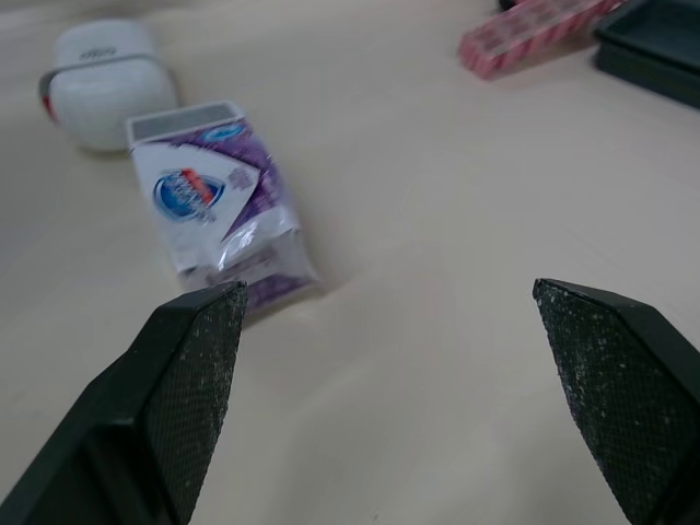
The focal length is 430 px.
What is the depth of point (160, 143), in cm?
20.4
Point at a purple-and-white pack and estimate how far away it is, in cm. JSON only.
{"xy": [214, 191], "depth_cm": 18.5}
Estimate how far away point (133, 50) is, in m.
0.250
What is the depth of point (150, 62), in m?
0.247
